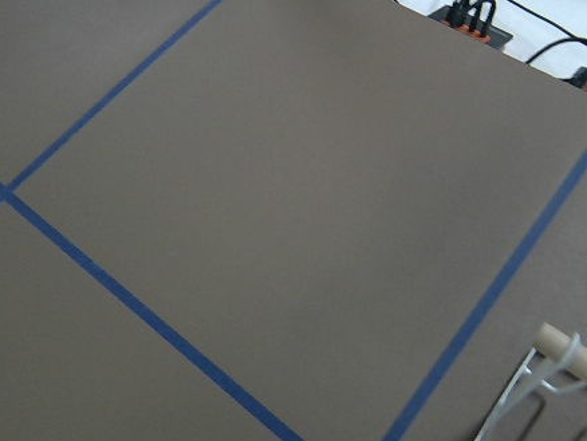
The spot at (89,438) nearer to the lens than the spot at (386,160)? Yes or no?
yes

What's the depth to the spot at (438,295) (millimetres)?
487

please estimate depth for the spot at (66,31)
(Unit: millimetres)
656

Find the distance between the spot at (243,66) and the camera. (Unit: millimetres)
612

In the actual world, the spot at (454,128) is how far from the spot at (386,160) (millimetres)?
71

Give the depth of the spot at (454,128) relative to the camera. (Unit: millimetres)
557

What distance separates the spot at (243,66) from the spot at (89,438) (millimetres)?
363

